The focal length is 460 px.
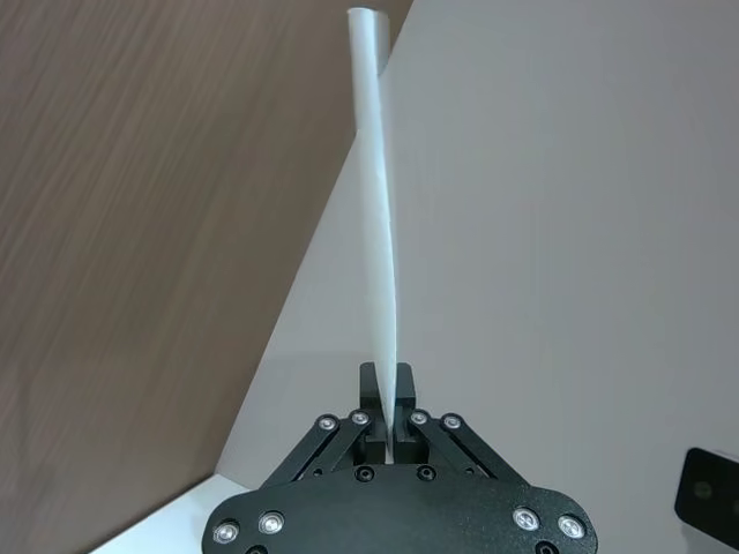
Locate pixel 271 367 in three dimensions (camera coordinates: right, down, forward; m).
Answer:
(-0.152, 0.140, 0.718)

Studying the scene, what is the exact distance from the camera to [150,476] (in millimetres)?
515

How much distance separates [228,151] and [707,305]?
56.1 cm

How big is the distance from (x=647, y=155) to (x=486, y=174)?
0.641 ft

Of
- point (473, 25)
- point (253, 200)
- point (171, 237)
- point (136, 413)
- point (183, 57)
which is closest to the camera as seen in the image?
point (183, 57)

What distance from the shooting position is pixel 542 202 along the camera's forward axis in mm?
596

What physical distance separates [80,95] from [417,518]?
266 millimetres

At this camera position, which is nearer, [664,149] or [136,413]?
[136,413]

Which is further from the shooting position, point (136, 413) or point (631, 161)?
point (631, 161)

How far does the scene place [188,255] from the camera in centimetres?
41.0

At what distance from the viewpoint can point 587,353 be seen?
0.571 m

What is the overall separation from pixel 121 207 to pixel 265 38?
0.195 m

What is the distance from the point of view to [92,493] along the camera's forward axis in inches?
16.23

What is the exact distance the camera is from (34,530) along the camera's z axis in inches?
13.90

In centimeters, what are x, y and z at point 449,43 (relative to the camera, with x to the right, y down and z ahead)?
(11.3, -32.7, 62.6)

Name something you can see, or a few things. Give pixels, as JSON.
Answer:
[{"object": "straw", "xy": [378, 209]}]

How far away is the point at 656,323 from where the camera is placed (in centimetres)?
54.9

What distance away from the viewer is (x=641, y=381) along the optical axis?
0.551 metres
